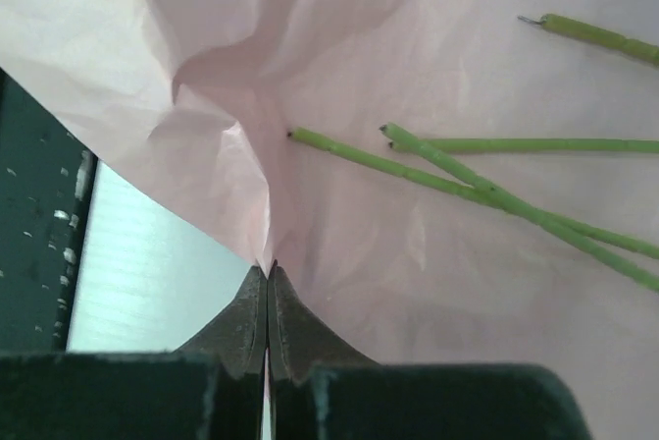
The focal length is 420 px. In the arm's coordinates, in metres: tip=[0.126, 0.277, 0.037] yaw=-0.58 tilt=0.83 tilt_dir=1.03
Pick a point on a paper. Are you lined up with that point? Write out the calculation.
Paper: at (177, 78)
Going straight down, the gripper lands at: (271, 263)
Error right in the picture ≈ -0.022 m
Error up in the picture ≈ 0.059 m
Picture right, in the arm's axes = (cos(yaw), sin(yaw)) = (cos(-0.58), sin(-0.58)) = (0.836, -0.548)
Picture up, in the arm's axes = (-sin(yaw), cos(yaw)) = (0.548, 0.836)
Move = error right * picture right + error up * picture up = -0.022 * (0.836, -0.548) + 0.059 * (0.548, 0.836) = (0.014, 0.061) m
Goal = tip + move = (0.126, 0.277) + (0.014, 0.061) = (0.140, 0.338) m
Distance to move = sqrt(0.014^2 + 0.061^2) = 0.063 m
Lined up (within 0.02 m)? 0.063 >= 0.02, so no
